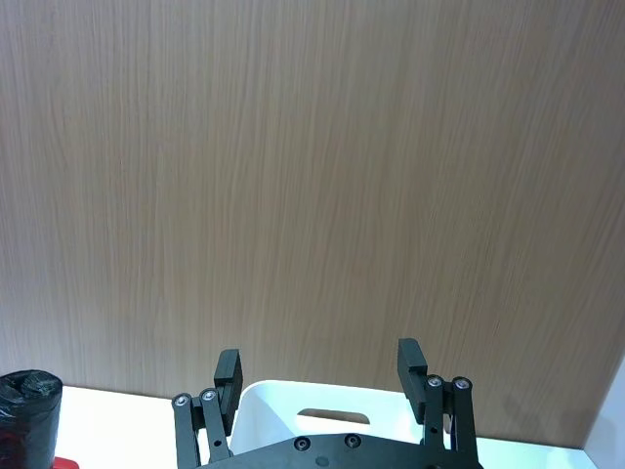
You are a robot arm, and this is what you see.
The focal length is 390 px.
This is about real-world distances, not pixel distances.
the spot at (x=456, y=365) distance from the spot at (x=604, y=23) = 38.5 centimeters
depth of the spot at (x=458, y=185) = 40.2 centimeters
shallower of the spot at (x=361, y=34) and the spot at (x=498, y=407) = the spot at (x=361, y=34)
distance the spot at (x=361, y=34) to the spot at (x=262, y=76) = 10.3 centimeters
